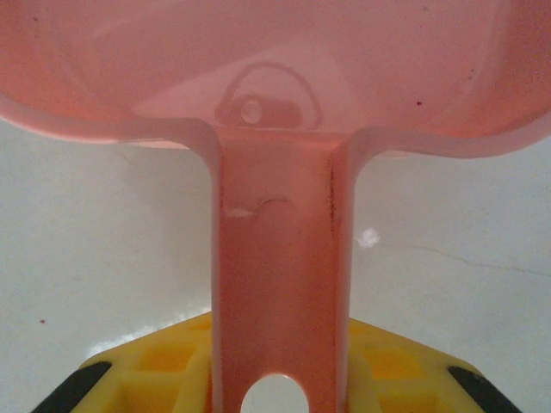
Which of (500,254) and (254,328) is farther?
(500,254)

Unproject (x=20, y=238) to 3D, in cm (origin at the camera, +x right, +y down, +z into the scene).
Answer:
(-7.9, 1.0, 10.5)

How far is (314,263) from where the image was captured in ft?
0.21

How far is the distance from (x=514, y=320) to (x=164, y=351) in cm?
13.3

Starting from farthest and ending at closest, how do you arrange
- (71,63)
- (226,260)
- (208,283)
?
(208,283) > (71,63) > (226,260)

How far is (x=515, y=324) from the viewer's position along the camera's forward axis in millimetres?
131

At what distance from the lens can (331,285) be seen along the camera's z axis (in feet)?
0.21

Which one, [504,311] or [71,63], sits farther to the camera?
[504,311]

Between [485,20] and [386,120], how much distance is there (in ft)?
0.14

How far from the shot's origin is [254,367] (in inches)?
2.54

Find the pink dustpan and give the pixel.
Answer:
(275, 77)

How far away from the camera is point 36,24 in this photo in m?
0.09

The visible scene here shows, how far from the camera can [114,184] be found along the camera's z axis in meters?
0.10

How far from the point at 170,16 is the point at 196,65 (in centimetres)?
1.5

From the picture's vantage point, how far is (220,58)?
9.8cm

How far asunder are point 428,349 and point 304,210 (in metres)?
0.04

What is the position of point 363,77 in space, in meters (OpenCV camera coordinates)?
(0.027, -0.039, 0.101)

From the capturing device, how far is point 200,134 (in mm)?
58
